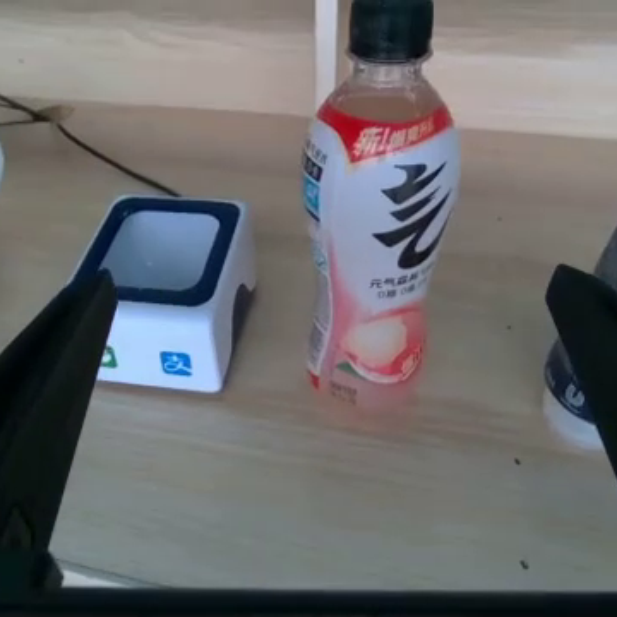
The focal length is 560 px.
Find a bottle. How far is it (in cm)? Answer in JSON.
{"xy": [383, 146], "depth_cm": 20.2}
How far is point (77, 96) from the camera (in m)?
0.690
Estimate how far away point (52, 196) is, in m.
0.509
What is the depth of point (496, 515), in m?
0.267
